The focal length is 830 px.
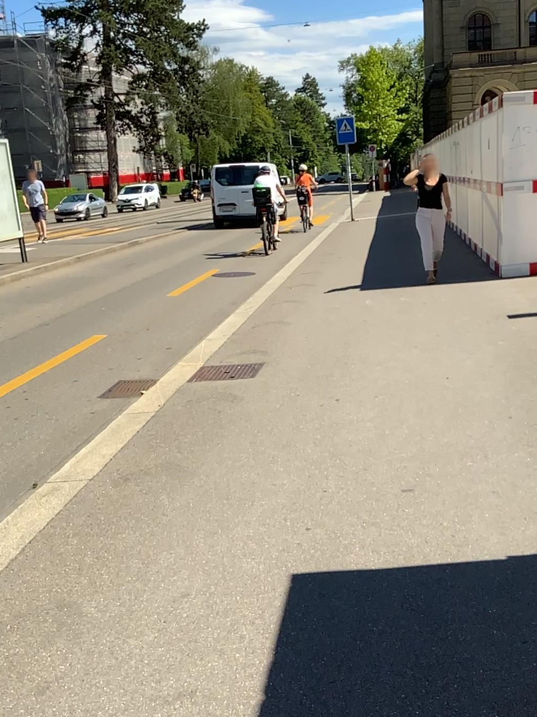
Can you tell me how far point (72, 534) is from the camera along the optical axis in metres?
3.58

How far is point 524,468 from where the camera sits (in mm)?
3806

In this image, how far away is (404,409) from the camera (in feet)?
16.0

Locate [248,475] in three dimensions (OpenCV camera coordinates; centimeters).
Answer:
(-10, 58, 407)

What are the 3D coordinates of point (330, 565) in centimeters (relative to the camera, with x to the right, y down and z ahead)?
(23, 77, 308)

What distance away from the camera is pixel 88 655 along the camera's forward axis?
2658 mm

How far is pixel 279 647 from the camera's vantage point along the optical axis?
8.44 feet

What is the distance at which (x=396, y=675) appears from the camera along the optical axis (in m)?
2.38

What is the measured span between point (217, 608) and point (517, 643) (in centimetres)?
100

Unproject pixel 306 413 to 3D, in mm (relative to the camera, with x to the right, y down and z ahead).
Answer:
(228, 329, 4947)

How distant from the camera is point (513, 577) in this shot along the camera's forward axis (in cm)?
284

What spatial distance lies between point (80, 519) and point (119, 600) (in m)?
0.83

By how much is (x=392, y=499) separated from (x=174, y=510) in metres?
0.98

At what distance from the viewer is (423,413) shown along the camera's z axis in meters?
4.77

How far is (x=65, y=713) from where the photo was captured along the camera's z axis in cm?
237
